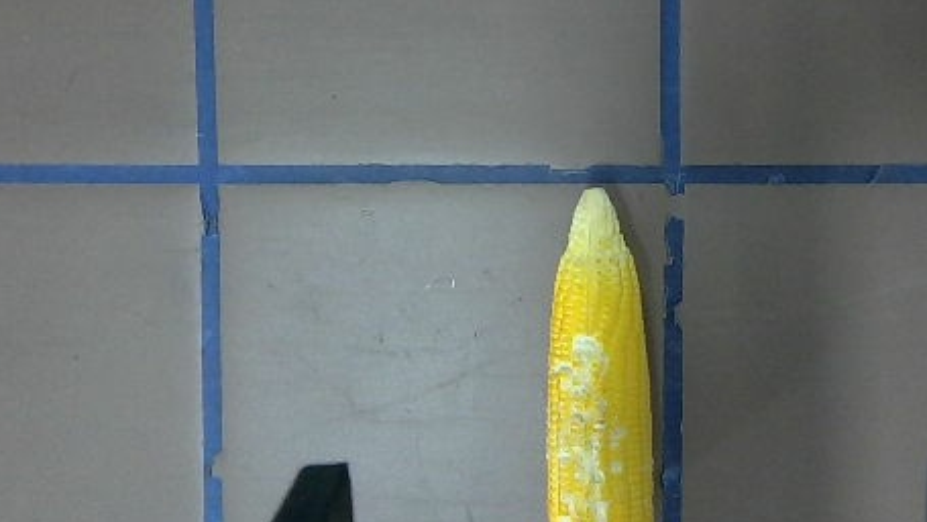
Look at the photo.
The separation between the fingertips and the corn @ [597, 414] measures 29.4 centimetres.
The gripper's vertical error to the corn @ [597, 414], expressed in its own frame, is 10.2 centimetres down.
